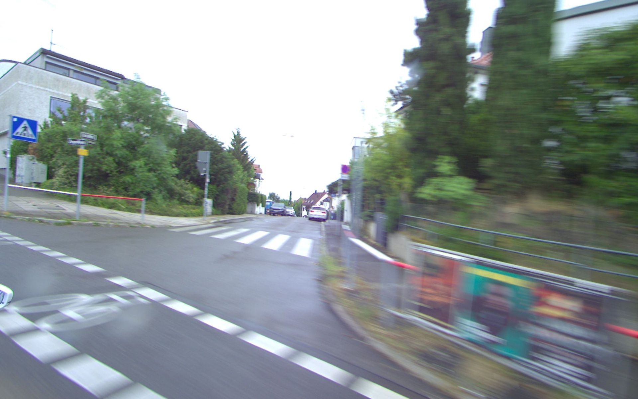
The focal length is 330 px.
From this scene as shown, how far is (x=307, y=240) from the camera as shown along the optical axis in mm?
13605

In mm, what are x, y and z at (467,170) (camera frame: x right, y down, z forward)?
(3719, -917, 8299)

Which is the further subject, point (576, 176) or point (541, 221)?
point (576, 176)

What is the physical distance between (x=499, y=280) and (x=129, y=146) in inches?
752

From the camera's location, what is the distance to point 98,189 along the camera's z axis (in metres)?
16.6

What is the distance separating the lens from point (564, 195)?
6357mm

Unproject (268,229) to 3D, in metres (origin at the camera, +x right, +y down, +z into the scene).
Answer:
(-2.70, 1.05, 17.02)

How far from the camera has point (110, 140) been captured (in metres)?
16.5

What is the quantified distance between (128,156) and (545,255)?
18727 millimetres

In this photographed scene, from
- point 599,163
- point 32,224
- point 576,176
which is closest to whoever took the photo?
point 599,163

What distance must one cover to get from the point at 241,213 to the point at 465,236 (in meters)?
25.5

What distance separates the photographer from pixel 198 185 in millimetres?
26553

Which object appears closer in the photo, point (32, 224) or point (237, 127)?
point (32, 224)

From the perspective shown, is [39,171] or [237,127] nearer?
[39,171]

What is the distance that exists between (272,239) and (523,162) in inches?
350

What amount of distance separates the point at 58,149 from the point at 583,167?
20.7 m

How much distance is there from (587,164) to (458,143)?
7.64 feet

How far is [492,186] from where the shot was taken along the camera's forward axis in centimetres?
756

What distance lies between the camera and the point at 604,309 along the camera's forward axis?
2.61 m

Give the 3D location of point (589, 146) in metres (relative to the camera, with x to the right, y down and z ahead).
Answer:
(4.62, -1.02, 5.63)

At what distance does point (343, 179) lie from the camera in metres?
14.6

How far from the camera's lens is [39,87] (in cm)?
2285

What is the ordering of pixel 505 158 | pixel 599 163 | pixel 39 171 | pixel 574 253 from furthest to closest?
pixel 39 171 → pixel 505 158 → pixel 599 163 → pixel 574 253
